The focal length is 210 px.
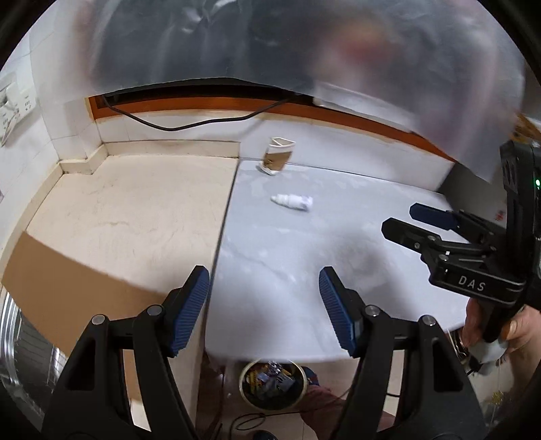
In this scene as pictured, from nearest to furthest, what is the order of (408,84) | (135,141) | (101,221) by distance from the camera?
(408,84) → (101,221) → (135,141)

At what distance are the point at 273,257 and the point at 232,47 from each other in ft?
1.17

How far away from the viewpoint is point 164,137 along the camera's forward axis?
446 mm

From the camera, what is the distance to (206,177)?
0.45m

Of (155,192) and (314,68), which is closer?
(314,68)

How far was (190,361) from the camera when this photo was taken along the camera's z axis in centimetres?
21.6

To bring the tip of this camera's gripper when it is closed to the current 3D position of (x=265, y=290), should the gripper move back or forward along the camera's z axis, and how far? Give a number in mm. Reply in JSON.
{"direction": "forward", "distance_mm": 166}

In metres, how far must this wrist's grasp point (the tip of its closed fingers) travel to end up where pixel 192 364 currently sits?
0.20

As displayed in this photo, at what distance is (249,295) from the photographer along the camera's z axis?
0.951 ft

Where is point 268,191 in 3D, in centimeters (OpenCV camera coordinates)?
(0.6, -5.6, 42.9)

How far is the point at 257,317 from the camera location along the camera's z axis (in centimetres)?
27.0

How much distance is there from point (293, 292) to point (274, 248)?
0.08 metres

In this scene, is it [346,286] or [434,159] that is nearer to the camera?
[346,286]

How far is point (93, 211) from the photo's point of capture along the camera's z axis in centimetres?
36.2

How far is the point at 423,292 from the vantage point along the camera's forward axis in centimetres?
29.5

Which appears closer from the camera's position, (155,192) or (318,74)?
(318,74)

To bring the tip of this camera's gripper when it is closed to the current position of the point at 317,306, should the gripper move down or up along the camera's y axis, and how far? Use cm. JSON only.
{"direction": "down", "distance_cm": 9.6}

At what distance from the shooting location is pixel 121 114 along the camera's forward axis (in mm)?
384

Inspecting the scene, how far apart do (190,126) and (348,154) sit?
1.199ft

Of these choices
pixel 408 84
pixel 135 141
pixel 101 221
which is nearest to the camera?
pixel 408 84

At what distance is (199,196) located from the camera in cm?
40.9

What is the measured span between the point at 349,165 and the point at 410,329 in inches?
18.15

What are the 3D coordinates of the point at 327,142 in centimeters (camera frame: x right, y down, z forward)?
(13.8, -16.9, 43.1)

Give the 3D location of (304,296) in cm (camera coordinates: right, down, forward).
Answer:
(5.8, 11.6, 29.4)

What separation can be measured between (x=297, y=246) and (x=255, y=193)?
145mm

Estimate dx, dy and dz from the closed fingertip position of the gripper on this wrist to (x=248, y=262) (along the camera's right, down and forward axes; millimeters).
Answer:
(-27, 35, 194)

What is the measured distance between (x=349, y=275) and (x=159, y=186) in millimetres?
425
